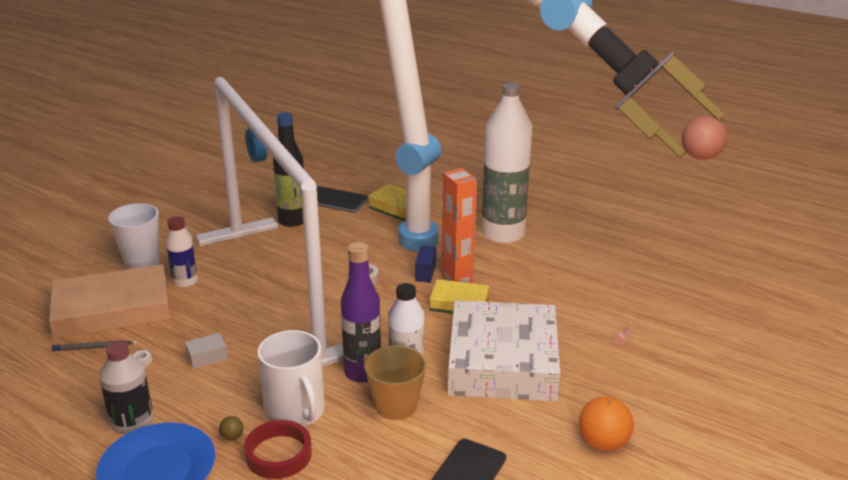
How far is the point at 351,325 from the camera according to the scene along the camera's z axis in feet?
4.581

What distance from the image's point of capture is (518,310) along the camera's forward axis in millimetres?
1524

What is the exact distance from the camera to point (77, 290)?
5.258 ft

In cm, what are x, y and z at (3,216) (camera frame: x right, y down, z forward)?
(-86.8, -4.9, 190.1)

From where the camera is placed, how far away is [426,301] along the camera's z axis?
1643 mm

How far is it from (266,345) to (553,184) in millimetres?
892

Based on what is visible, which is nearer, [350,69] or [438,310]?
[438,310]

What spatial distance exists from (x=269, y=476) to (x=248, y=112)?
1.987ft

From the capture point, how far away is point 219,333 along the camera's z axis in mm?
1515

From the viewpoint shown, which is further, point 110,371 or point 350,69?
point 350,69

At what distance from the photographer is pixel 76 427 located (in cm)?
136.0

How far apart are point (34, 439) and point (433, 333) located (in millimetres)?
637

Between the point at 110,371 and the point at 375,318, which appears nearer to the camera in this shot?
the point at 110,371

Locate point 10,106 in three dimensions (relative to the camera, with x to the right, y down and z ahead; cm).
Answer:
(-107.8, -34.8, 239.9)

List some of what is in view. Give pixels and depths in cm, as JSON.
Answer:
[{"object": "phone", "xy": [340, 199], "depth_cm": 195.2}, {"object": "pen", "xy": [86, 345], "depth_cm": 151.5}]

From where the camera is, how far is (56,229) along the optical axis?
185.6 centimetres

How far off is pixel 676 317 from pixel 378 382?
58.0cm

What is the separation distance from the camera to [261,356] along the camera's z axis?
1352 mm
